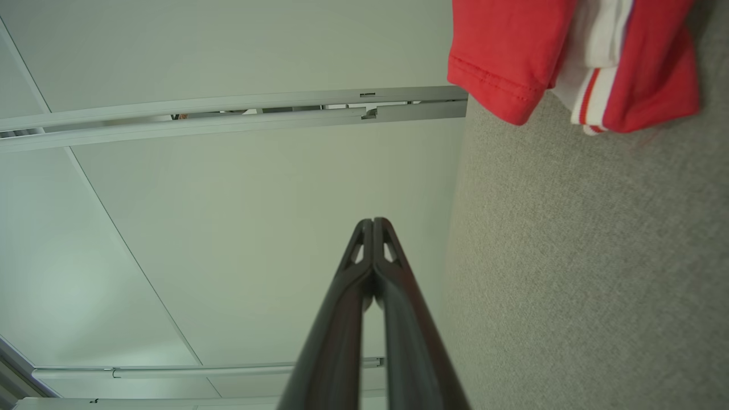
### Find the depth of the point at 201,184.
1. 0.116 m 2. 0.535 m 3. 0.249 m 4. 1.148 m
2.

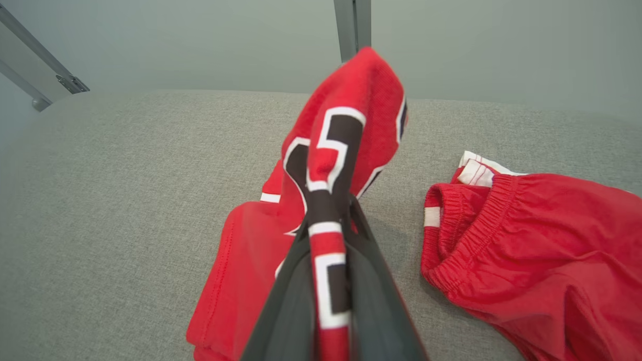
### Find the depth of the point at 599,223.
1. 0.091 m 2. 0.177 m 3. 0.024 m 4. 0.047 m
2.

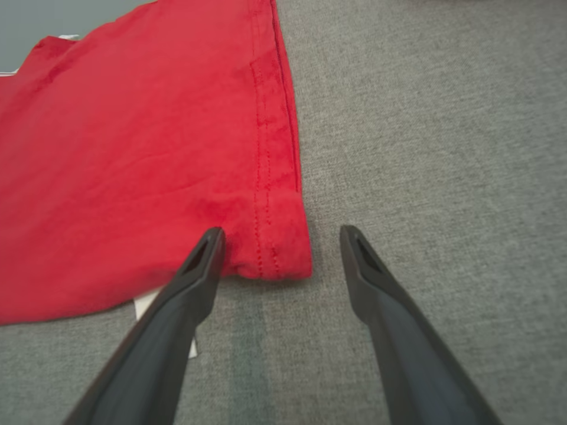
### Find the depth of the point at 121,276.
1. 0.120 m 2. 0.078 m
1.

